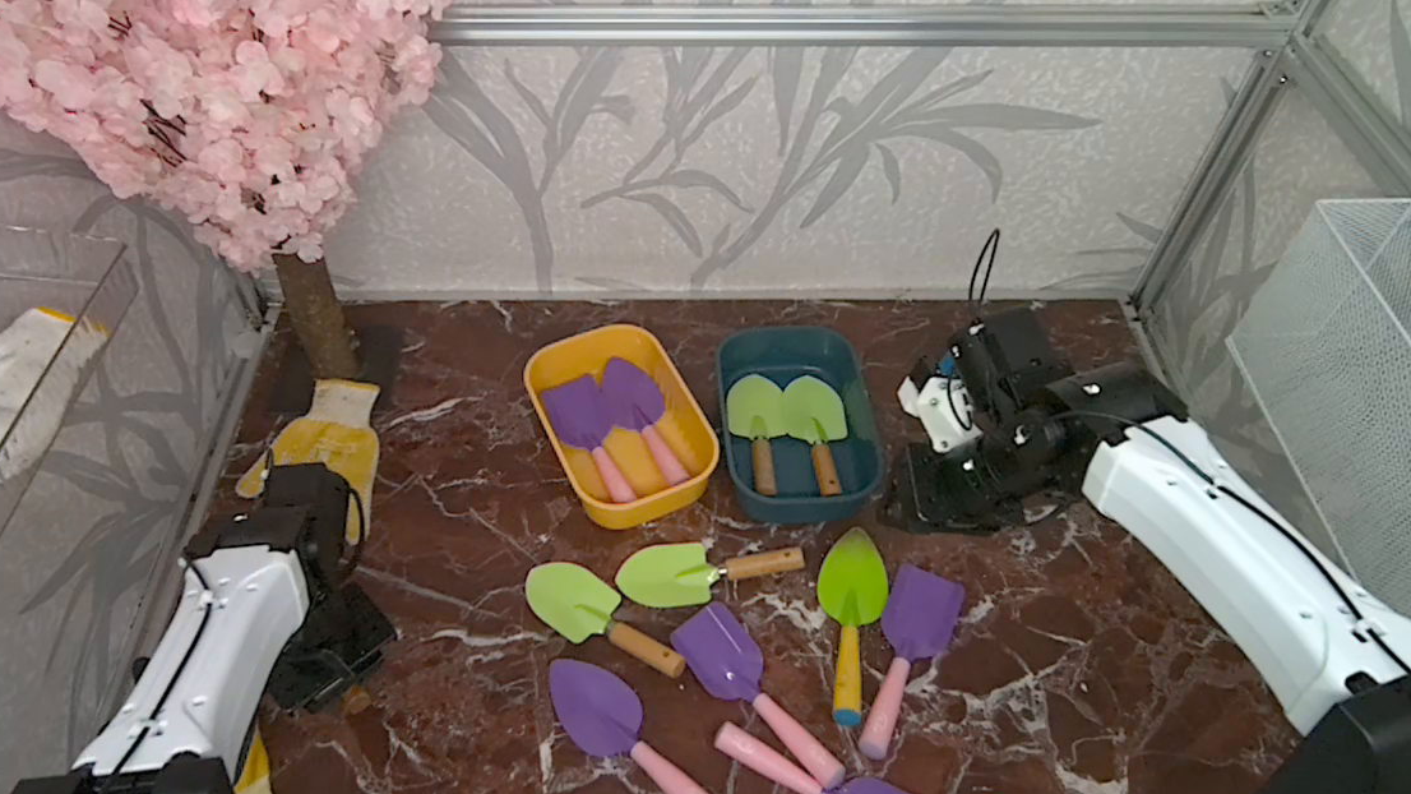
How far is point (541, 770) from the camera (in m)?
0.851
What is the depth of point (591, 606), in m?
0.954
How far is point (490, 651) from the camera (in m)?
0.924
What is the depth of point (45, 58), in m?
0.720
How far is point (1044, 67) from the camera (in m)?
1.032
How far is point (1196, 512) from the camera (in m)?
0.515
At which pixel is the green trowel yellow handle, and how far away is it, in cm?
(851, 581), 97.1 cm
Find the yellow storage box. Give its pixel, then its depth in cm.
(618, 426), 109.1 cm
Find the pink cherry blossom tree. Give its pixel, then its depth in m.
(232, 1), 0.686 m
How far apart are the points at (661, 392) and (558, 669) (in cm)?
35.3
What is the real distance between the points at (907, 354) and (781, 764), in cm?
54.7
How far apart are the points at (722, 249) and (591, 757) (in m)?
0.643
